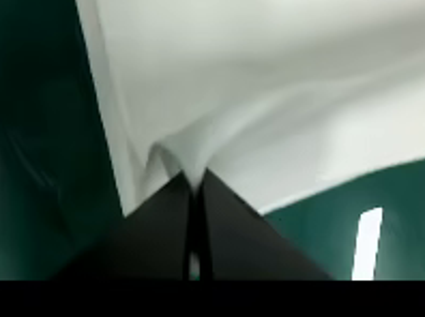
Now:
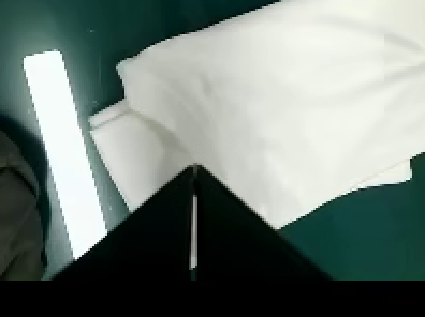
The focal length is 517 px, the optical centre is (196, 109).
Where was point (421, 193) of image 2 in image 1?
out of view
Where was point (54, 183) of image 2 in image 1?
out of view
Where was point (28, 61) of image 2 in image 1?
out of view
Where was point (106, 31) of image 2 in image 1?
out of view
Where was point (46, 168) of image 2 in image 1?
out of view
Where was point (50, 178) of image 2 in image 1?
out of view
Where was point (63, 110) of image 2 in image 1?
out of view
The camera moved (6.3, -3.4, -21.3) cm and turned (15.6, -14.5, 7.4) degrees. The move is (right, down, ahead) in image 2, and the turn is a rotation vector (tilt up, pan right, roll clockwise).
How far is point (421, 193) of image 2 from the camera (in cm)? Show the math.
Same point in image 1: out of view, so can't triangulate
Depth by eye ≈ 52.7 cm
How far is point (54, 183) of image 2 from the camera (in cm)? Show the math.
Same point in image 1: out of view, so can't triangulate
Depth by eye ≈ 42.9 cm
